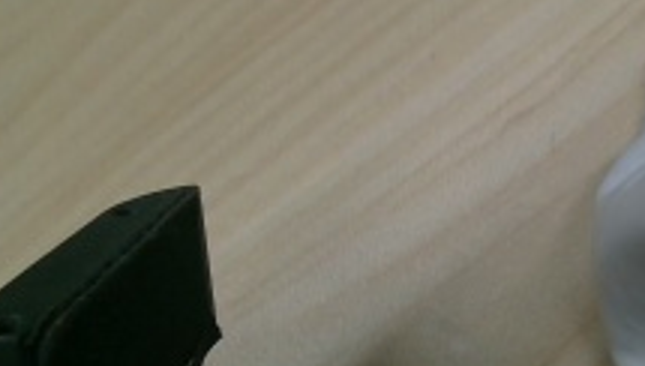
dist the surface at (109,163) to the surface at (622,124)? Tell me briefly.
I'd say 11.3cm.
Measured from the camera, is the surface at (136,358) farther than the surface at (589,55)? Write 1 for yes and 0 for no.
0
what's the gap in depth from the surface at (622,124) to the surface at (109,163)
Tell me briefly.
The gap is 4.6cm.
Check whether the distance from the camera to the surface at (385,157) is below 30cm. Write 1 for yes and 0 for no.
1
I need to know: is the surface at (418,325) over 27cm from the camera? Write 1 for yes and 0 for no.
0
